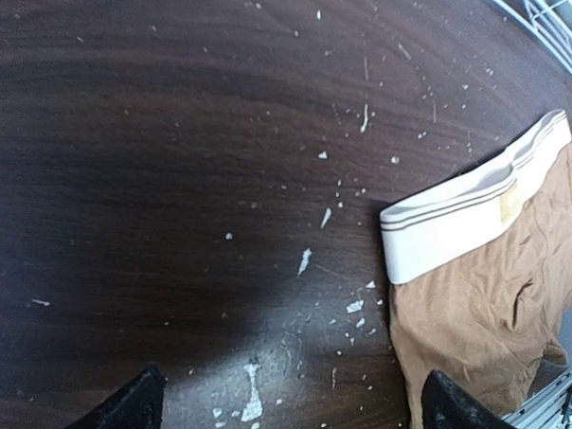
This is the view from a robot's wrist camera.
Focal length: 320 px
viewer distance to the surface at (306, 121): 15 centimetres
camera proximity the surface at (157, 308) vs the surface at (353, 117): The surface at (157, 308)
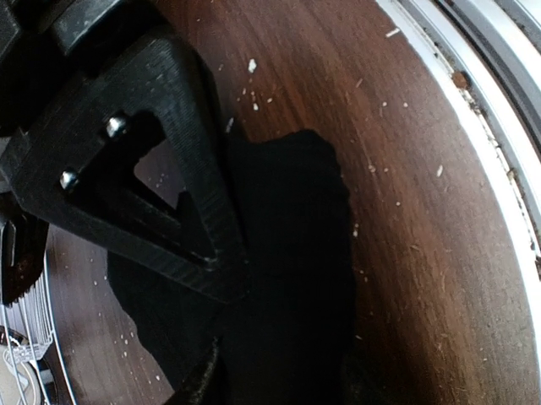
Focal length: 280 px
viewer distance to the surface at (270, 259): 9 centimetres
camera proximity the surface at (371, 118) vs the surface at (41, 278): The surface at (371, 118)
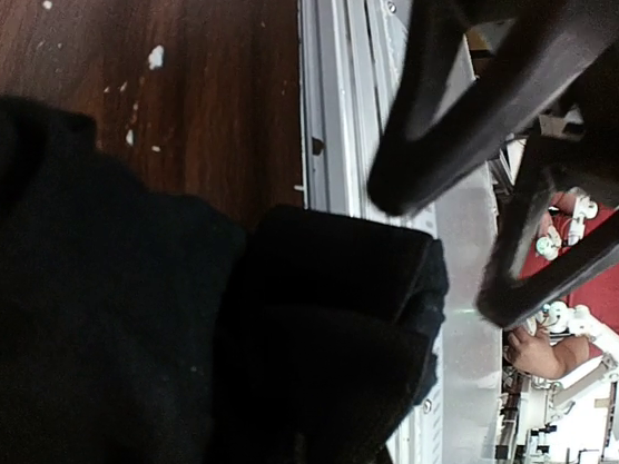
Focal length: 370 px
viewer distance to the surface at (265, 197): 12 centimetres
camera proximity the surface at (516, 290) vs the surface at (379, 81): The surface at (516, 290)
